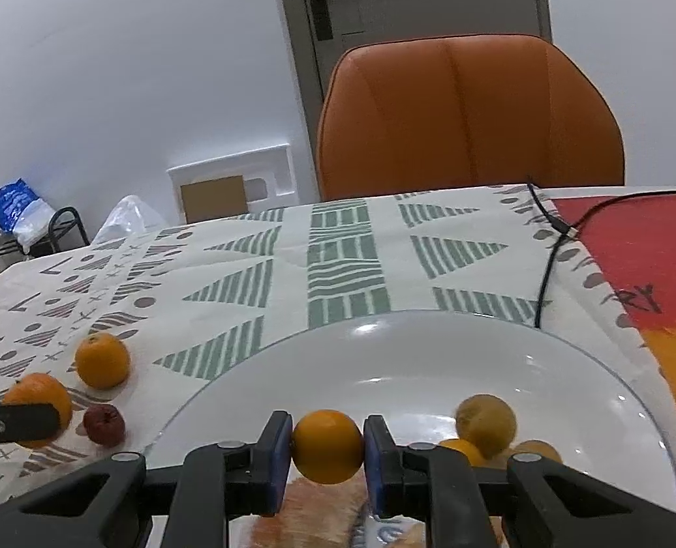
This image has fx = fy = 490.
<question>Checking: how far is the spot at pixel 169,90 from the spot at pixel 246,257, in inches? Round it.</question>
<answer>56 inches</answer>
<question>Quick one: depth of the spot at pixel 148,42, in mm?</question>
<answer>1492 millimetres</answer>
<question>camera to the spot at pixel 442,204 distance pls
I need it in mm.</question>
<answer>462 millimetres</answer>
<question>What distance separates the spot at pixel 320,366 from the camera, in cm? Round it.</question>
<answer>23 centimetres</answer>
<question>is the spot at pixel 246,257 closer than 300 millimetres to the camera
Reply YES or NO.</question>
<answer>NO</answer>
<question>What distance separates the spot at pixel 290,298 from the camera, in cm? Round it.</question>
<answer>35 centimetres</answer>
